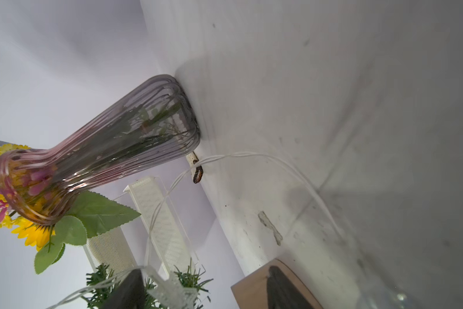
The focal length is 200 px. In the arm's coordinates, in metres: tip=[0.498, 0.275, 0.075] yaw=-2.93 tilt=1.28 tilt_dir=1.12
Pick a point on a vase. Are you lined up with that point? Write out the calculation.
Vase: at (146, 131)
Where the gripper would land if lowered straight down: (304, 222)
Gap right in the image ≈ -0.140 m
Gap up in the image ≈ -0.112 m (measured parallel to the ground, though from here the point appears above the landing spot)
Image right, in the arm's axes = (cos(yaw), sin(yaw)) = (cos(-2.93), sin(-2.93)) = (-0.978, -0.210)
Image up, in the arm's axes = (-sin(yaw), cos(yaw)) = (0.210, -0.978)
Move = gap right × image right + gap up × image up = -0.140 × (-0.978, -0.210) + (-0.112) × (0.210, -0.978) = (0.113, 0.139) m
Goal = tip + move = (0.498, 0.275) + (0.113, 0.139) = (0.611, 0.414) m
Length of the move = √(0.113² + 0.139²) = 0.179 m
Lined up (within 0.02 m)? 0.179 ≥ 0.02, so no
